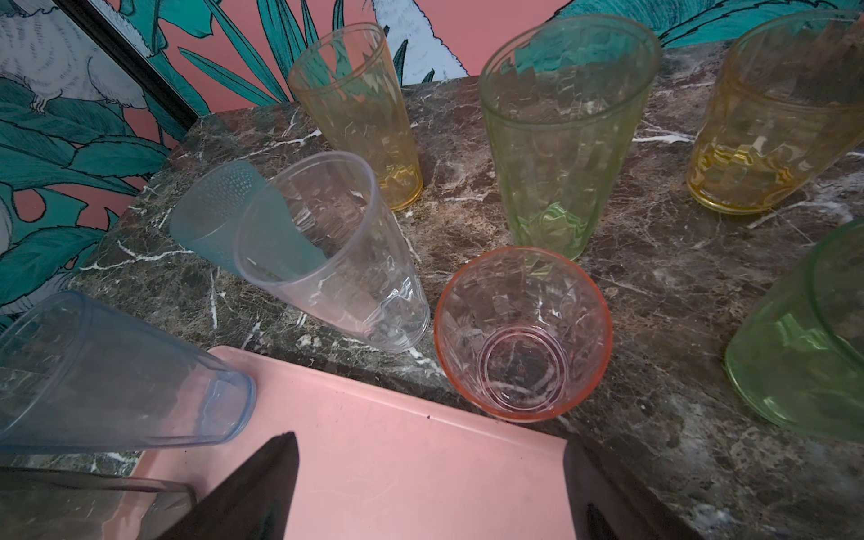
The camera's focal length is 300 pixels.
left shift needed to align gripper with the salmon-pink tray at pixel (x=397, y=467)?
yes

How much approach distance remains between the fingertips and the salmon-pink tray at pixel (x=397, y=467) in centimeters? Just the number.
7.6

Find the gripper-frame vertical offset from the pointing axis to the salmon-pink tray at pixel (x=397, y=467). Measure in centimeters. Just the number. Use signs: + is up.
-12.1

